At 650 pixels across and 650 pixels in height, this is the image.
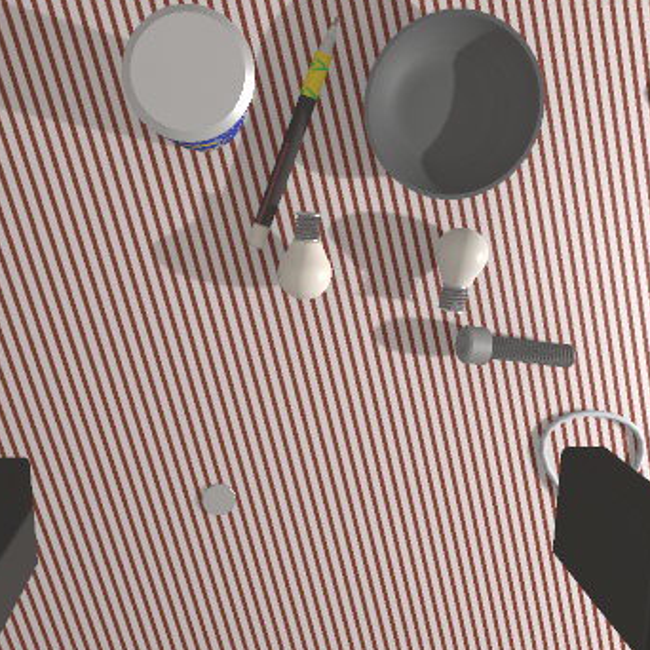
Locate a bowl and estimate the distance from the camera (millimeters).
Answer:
[453, 103], 369 millimeters

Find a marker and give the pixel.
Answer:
[293, 139]

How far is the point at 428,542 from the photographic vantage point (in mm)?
451

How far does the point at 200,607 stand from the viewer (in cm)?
43.5

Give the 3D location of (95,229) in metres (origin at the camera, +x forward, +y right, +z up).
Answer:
(0.355, -0.144, 0.060)

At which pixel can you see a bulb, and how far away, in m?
(458, 265), 0.369 m

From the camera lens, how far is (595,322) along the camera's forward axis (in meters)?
0.428

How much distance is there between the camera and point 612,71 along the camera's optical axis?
0.384 m

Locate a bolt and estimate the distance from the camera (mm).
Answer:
(510, 348), 401 mm

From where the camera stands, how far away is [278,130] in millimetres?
359

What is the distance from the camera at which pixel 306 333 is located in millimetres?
396

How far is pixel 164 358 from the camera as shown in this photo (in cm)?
38.4

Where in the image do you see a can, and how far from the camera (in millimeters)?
(189, 76), 220 millimeters

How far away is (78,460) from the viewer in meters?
0.393

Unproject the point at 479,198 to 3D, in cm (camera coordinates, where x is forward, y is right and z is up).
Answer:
(39.2, 9.9, 8.3)

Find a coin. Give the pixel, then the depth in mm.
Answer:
(219, 498), 414 mm
